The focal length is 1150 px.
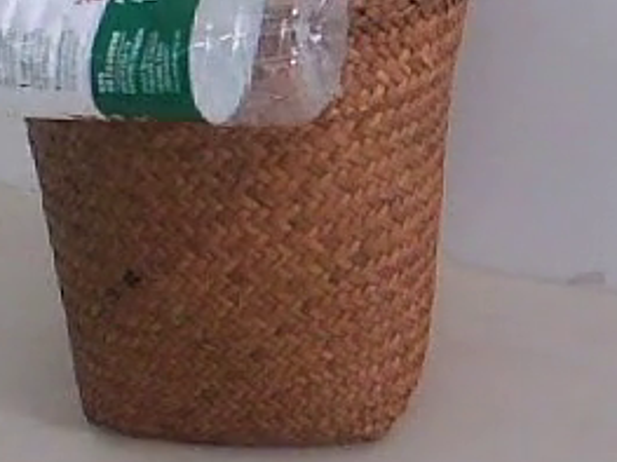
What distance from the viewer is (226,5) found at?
1.199 feet

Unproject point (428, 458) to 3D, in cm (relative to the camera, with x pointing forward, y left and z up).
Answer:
(58.1, -5.8, -11.2)

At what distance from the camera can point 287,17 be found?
36.7cm

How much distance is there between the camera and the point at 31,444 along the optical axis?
0.602 m

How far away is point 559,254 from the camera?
2.415ft

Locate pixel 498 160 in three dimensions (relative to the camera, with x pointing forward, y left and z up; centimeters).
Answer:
(72.7, -11.4, 4.2)

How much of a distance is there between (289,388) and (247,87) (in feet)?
0.738

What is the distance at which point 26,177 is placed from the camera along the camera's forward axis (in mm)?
939

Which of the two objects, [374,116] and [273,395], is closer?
[374,116]

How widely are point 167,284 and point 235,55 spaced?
194 millimetres

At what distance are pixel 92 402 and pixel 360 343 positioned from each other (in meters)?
0.147

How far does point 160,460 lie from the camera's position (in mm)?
585

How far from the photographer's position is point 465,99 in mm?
722

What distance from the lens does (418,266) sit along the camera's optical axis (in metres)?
0.576

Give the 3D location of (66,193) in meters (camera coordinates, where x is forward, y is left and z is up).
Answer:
(0.538, 0.114, 0.018)

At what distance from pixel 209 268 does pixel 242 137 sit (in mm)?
69

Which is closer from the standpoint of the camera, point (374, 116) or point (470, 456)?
point (374, 116)

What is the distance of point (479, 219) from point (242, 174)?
28.0cm

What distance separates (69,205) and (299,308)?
0.391 feet

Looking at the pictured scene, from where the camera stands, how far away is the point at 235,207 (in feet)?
1.686
